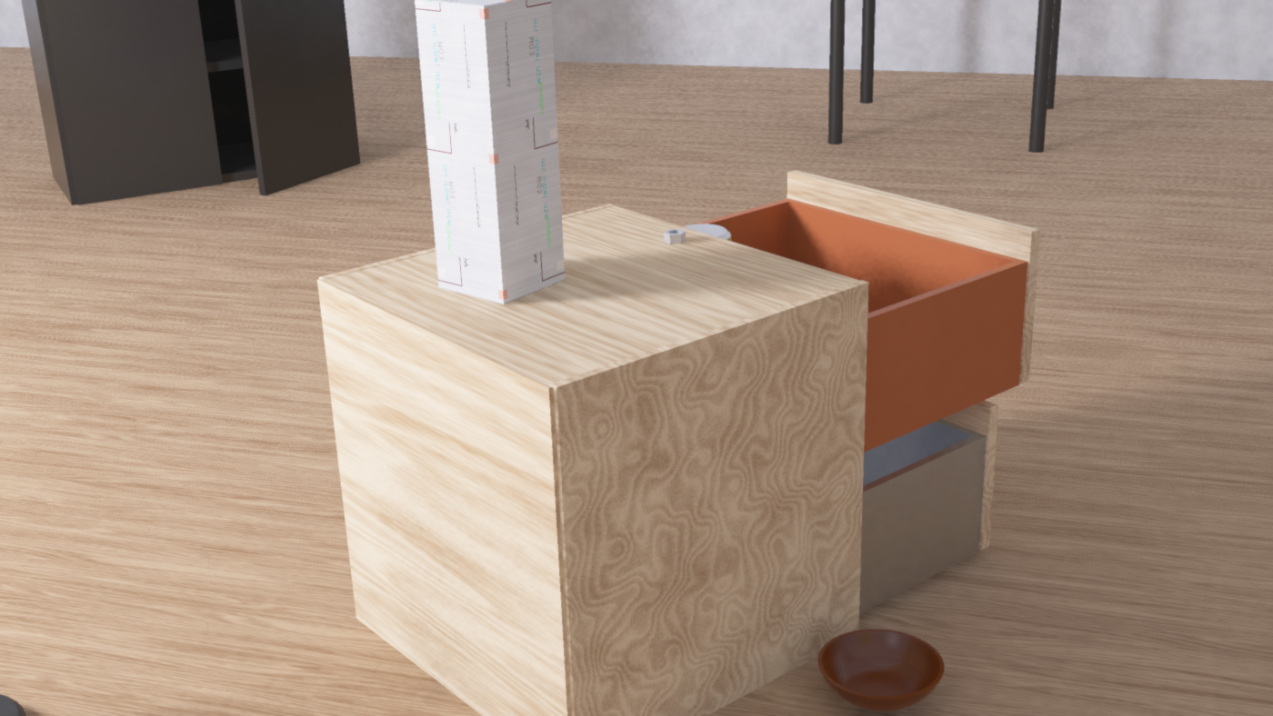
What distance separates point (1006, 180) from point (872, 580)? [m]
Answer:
1.49
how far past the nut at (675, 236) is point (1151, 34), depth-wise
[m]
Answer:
2.10
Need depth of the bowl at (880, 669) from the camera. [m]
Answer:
1.21
